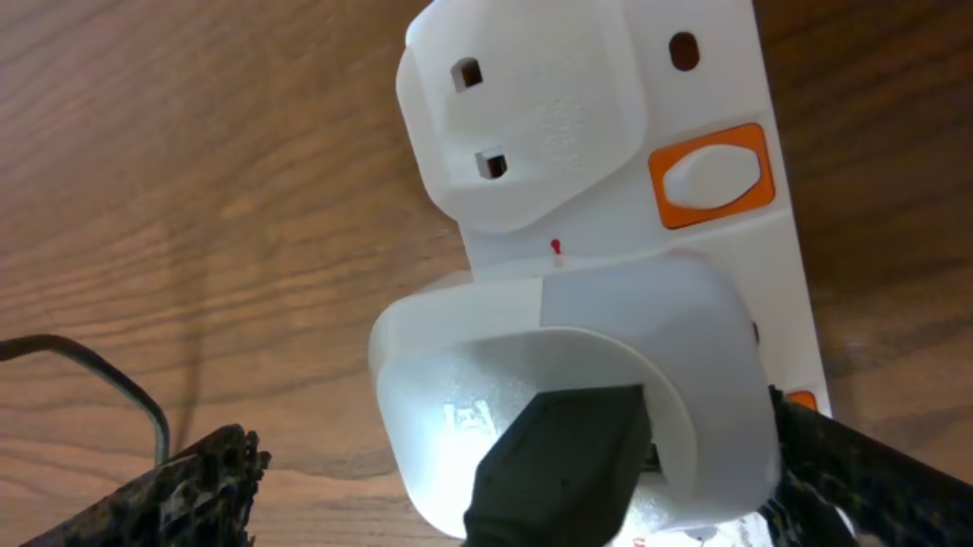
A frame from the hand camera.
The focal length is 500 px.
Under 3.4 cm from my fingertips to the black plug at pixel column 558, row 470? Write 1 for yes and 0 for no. 0
